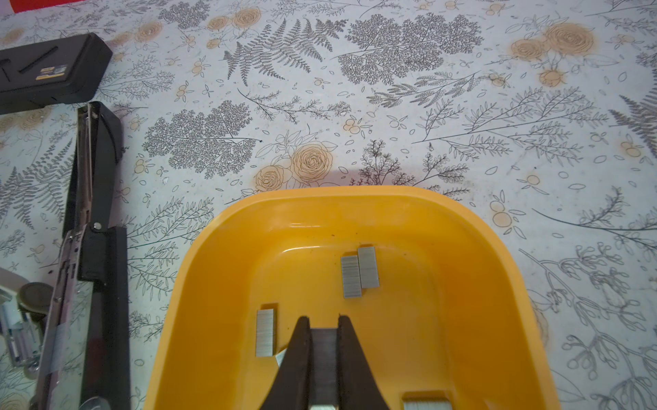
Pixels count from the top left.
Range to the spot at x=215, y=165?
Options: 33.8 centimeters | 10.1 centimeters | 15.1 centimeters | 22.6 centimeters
22.6 centimeters
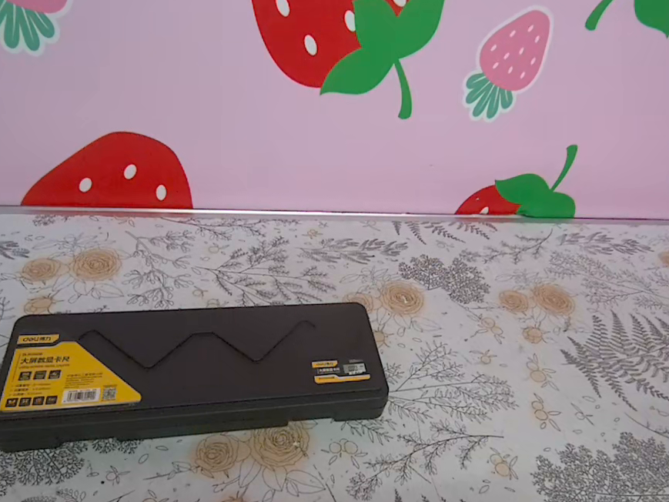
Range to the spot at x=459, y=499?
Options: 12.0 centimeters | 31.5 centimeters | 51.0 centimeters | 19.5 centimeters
31.5 centimeters
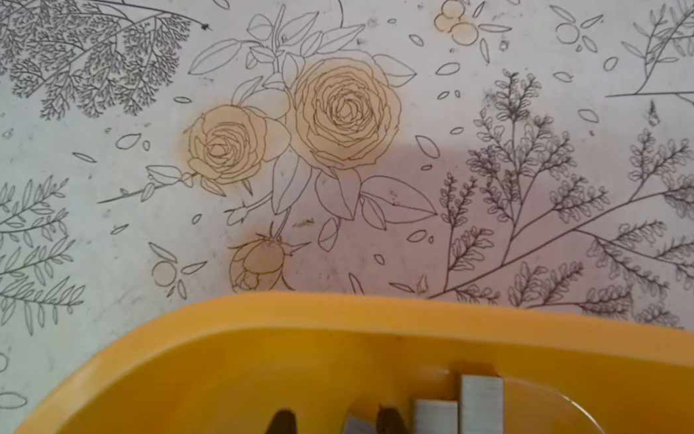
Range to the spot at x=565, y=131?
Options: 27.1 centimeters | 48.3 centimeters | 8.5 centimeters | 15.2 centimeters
15.2 centimeters
